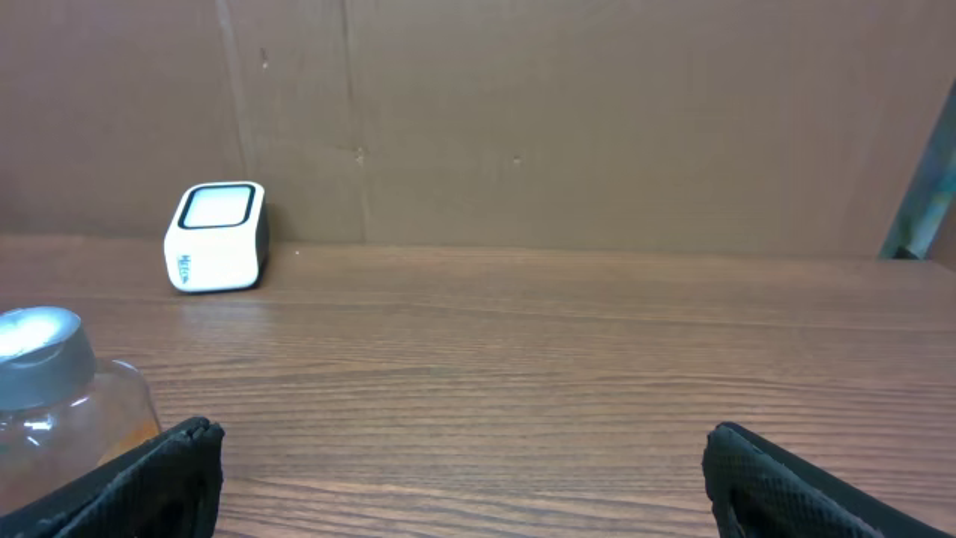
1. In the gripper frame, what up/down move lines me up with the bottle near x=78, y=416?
down: 0.051 metres
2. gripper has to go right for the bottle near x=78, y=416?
no
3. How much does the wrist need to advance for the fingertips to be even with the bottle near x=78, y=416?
0.064 metres
